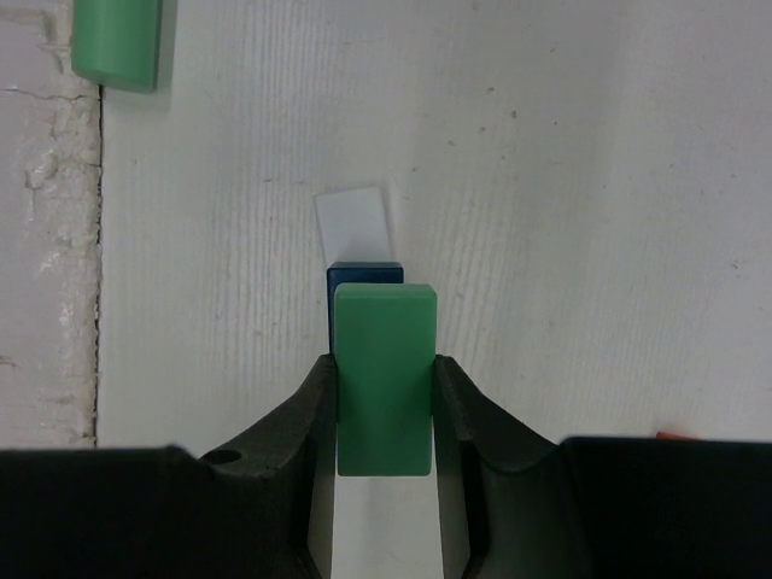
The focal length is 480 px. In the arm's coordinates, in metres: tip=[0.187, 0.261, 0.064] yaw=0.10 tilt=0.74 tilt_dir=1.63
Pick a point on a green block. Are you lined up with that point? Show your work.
Green block: at (384, 320)
Spot straight below the gripper: (391, 354)
Offset right in the picture ≈ -0.003 m
Offset up in the picture ≈ 0.013 m
Picture right, in the arm's axes = (cos(yaw), sin(yaw)) = (cos(0.10), sin(0.10)) = (0.995, 0.100)
Picture up, in the arm's axes = (-sin(yaw), cos(yaw)) = (-0.100, 0.995)
Move = offset right × picture right + offset up × picture up = -0.003 × (0.995, 0.100) + 0.013 × (-0.100, 0.995) = (-0.004, 0.013) m
Goal = tip + move = (0.187, 0.261) + (-0.004, 0.013) = (0.183, 0.274) m
Distance to move = √((-0.004)² + 0.013²) = 0.014 m
Lined up (within 0.02 m)? 0.014 < 0.02, so yes
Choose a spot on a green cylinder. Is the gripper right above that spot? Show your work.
Green cylinder: at (116, 33)
Spot straight below the gripper: (391, 354)
Offset right in the picture ≈ -0.105 m
Offset up in the picture ≈ 0.114 m
Picture right, in the arm's axes = (cos(yaw), sin(yaw)) = (cos(0.10), sin(0.10)) = (0.995, 0.100)
Picture up, in the arm's axes = (-sin(yaw), cos(yaw)) = (-0.100, 0.995)
Move = offset right × picture right + offset up × picture up = -0.105 × (0.995, 0.100) + 0.114 × (-0.100, 0.995) = (-0.116, 0.103) m
Goal = tip + move = (0.187, 0.261) + (-0.116, 0.103) = (0.071, 0.364) m
Distance to move = √((-0.116)² + 0.103²) = 0.155 m
Lined up (within 0.02 m)? 0.155 ≥ 0.02, so no
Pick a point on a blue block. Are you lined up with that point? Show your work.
Blue block: at (344, 272)
Spot straight below the gripper: (391, 354)
Offset right in the picture ≈ -0.017 m
Offset up in the picture ≈ 0.022 m
Picture right, in the arm's axes = (cos(yaw), sin(yaw)) = (cos(0.10), sin(0.10)) = (0.995, 0.100)
Picture up, in the arm's axes = (-sin(yaw), cos(yaw)) = (-0.100, 0.995)
Move = offset right × picture right + offset up × picture up = -0.017 × (0.995, 0.100) + 0.022 × (-0.100, 0.995) = (-0.019, 0.020) m
Goal = tip + move = (0.187, 0.261) + (-0.019, 0.020) = (0.168, 0.281) m
Distance to move = √((-0.019)² + 0.020²) = 0.028 m
Lined up (within 0.02 m)? 0.028 ≥ 0.02, so no
